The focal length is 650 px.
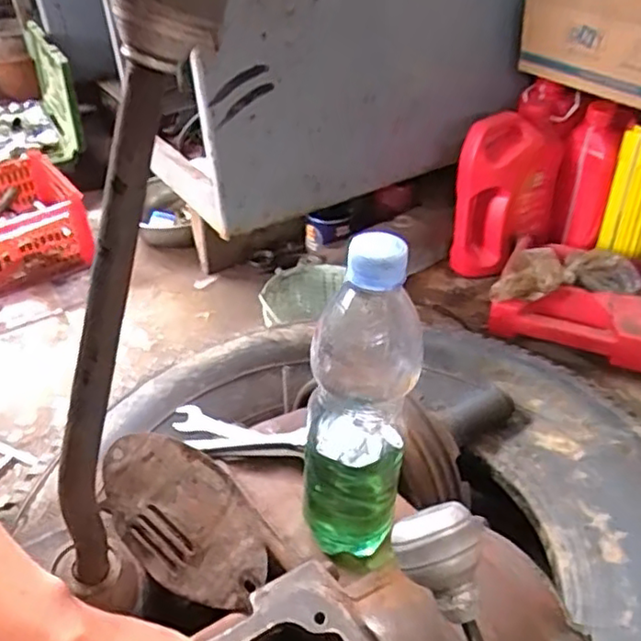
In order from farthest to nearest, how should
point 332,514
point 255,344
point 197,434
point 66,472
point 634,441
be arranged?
point 255,344 > point 634,441 > point 197,434 > point 332,514 > point 66,472

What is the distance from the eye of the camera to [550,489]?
635 millimetres

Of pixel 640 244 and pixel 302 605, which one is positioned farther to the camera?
pixel 640 244

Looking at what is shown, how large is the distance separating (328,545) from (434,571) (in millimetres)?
137

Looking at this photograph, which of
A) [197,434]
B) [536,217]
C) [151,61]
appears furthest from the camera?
[536,217]

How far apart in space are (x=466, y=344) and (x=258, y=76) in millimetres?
450

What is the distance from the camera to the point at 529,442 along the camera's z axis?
689mm

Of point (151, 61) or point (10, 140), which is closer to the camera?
point (151, 61)

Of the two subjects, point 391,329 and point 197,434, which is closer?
point 391,329

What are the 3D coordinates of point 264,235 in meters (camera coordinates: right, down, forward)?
(-0.107, -0.164, 1.256)

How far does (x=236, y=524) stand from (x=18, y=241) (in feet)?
2.971

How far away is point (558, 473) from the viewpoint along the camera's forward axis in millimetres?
642

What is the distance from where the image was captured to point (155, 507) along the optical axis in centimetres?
46.9

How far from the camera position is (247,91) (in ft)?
2.861

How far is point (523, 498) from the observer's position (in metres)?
0.651

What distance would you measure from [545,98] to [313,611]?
903 millimetres

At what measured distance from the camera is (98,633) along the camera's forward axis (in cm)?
30.6

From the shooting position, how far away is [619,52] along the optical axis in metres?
0.829

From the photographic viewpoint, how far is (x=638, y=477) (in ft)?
1.951

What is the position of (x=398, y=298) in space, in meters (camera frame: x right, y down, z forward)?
(0.045, -0.012, 0.375)

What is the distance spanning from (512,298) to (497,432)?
12.03 inches

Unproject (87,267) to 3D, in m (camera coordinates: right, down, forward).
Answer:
(-0.438, -0.099, 1.226)

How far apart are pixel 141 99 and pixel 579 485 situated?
55.1 centimetres
